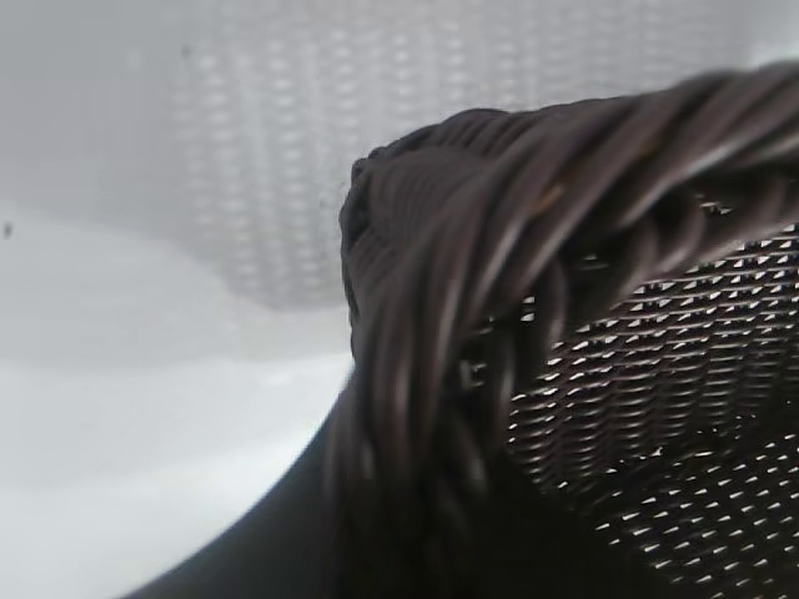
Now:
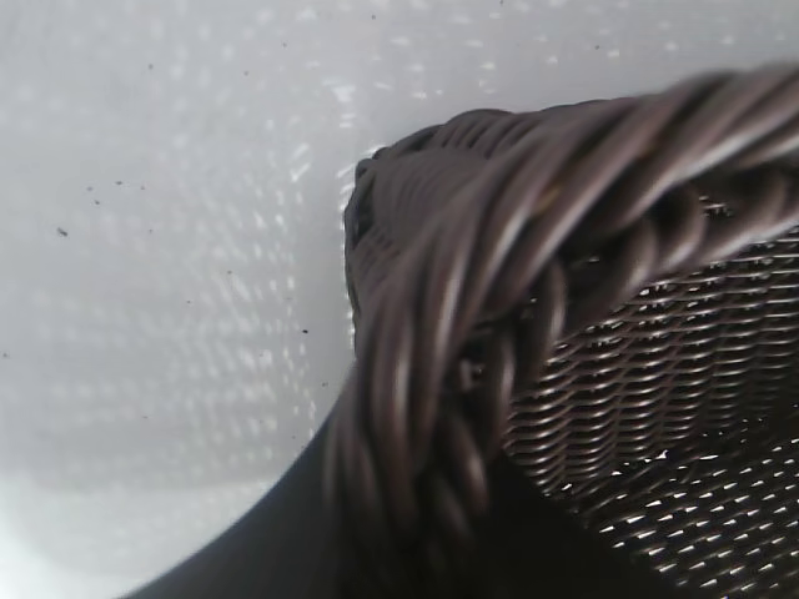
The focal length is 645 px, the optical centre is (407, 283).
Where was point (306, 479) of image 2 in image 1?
on the gripper
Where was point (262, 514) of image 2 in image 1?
on the gripper
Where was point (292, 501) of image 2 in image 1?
on the gripper
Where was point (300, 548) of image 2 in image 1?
on the gripper
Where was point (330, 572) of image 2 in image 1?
on the gripper
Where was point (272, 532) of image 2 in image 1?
on the gripper
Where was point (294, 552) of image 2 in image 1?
on the gripper
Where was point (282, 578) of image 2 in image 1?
on the gripper
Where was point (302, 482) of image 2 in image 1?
on the gripper
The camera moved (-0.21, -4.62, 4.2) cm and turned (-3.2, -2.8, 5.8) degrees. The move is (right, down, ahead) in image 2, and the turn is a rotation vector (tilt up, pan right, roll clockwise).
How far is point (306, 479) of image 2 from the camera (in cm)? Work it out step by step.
Match in image 1: it moves with the camera, so can't triangulate
Estimated depth ~ 8.4 cm
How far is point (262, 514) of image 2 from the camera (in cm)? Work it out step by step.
Match in image 1: it moves with the camera, so can't triangulate
Estimated depth ~ 7.6 cm
